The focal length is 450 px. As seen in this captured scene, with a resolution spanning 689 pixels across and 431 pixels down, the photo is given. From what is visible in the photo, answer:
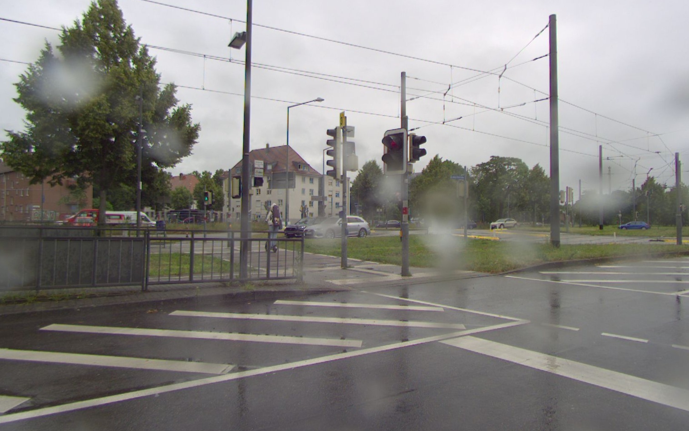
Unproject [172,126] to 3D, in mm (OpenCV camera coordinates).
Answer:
(-11092, -5501, 28327)

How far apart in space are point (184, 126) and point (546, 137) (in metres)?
21.5

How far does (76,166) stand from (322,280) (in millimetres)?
24582

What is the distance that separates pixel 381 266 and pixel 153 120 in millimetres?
22828

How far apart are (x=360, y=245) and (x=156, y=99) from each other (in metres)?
18.8

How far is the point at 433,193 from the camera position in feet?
247

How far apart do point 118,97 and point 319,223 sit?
43.4 ft

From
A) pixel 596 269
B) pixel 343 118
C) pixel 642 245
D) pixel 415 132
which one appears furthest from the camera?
pixel 642 245

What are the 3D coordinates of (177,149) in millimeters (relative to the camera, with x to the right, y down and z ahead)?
(-11289, -4262, 29745)

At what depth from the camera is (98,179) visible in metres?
27.6

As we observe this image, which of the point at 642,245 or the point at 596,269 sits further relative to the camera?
the point at 642,245

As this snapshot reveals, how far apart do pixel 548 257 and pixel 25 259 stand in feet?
36.9

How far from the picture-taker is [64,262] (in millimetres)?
6402

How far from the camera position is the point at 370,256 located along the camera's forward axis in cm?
1408

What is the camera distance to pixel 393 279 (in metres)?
9.34

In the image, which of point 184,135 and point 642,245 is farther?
point 184,135

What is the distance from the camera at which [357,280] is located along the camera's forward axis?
8.93m

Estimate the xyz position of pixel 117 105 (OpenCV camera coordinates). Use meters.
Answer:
(-12.78, -5.98, 24.67)

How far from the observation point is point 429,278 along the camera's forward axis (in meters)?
9.33

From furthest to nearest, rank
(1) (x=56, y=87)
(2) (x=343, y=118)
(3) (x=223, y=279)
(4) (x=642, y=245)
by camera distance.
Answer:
1. (1) (x=56, y=87)
2. (4) (x=642, y=245)
3. (2) (x=343, y=118)
4. (3) (x=223, y=279)

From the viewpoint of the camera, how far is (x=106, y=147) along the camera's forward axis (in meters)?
28.1

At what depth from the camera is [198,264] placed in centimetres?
1161

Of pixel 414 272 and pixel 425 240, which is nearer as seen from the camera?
pixel 414 272
